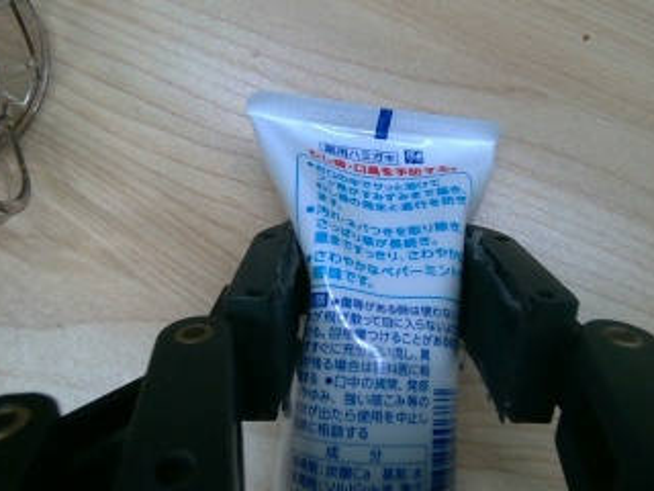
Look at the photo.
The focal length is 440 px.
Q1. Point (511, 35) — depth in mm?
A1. The camera is 126 mm from point (511, 35).

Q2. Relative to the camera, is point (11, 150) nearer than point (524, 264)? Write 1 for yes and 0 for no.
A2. 0

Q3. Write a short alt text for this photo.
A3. A black gripper holds a white tube with Japanese text above a light wood surface.

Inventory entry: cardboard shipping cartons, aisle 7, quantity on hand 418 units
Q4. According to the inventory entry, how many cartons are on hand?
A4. 418 units

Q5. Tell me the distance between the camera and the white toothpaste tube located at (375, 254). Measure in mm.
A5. 82 mm.

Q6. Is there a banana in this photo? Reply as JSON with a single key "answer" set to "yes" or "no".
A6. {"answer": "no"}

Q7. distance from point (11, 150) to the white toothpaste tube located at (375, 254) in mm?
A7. approx 104 mm

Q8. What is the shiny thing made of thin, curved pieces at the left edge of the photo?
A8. It looks like part of a wire or metal-framed object, but too little of it is in view to say what it is.

